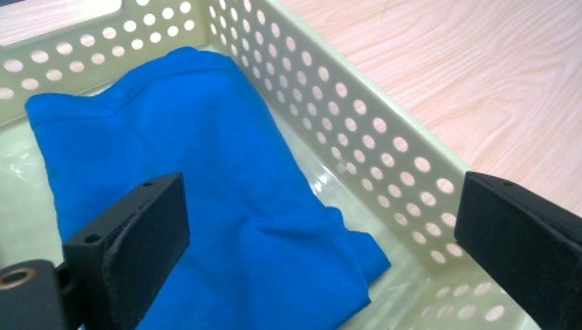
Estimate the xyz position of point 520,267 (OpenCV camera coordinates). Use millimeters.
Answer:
(55, 25, 71)

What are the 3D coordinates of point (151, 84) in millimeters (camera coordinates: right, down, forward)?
(-95, -55, 201)

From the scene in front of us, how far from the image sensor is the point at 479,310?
12.5 cm

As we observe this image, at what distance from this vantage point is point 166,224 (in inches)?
3.18

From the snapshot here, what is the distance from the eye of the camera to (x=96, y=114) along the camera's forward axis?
0.200m

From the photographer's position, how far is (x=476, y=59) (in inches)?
12.27

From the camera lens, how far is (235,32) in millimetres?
226

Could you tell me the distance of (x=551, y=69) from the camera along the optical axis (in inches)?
12.65

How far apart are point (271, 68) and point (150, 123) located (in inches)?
3.53

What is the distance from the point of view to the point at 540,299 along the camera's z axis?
0.219ft

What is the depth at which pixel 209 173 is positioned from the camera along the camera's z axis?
0.182 metres

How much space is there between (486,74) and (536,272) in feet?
0.983

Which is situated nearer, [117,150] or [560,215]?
[560,215]

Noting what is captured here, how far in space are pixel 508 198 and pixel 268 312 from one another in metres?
0.124

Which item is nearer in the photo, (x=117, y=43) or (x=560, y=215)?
(x=560, y=215)

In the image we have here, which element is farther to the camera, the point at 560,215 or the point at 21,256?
the point at 21,256

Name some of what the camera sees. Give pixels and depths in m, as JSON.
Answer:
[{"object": "blue cloth", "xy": [205, 205], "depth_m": 0.172}]

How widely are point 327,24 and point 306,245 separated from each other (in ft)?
0.780
